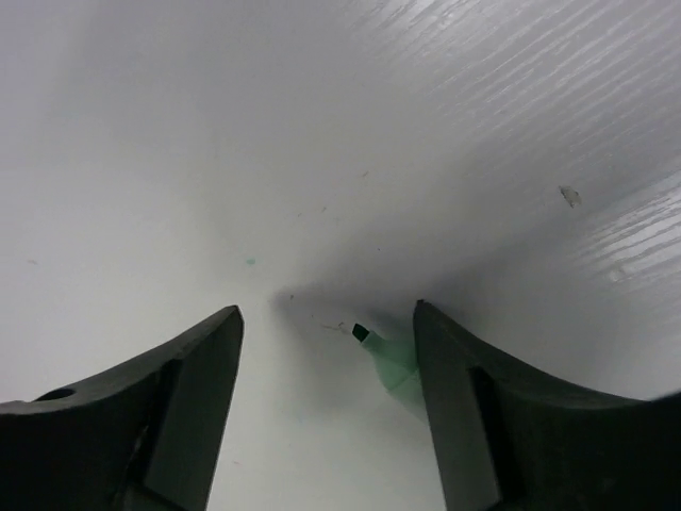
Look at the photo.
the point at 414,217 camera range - 13.8 cm
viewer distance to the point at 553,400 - 6.5 cm
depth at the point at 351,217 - 14.6 cm
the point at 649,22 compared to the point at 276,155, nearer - the point at 649,22
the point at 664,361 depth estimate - 12.9 cm
